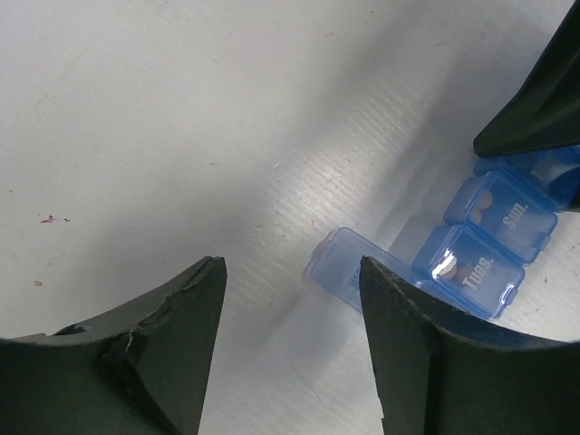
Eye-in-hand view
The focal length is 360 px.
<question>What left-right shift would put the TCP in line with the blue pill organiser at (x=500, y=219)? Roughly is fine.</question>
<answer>right by 4 inches</answer>
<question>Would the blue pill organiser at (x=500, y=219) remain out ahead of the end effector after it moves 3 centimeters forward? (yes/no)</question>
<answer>no</answer>
